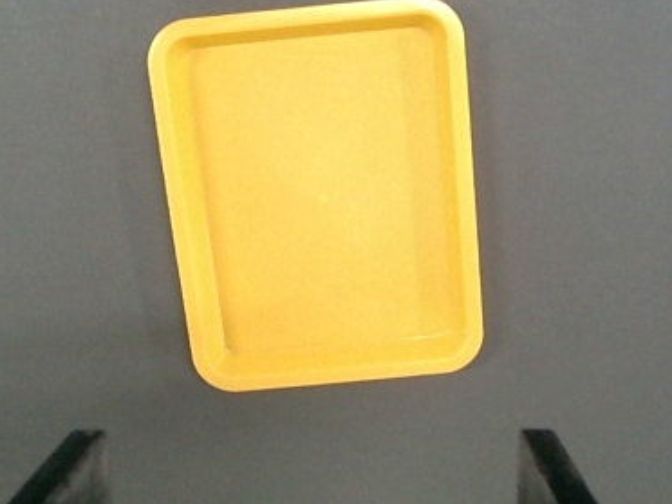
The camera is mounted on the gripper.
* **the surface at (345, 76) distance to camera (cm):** 60.4
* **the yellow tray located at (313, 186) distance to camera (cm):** 63.1
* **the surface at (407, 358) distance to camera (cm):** 65.4
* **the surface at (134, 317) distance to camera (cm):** 67.3
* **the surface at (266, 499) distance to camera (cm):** 72.2
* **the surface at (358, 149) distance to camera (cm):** 62.1
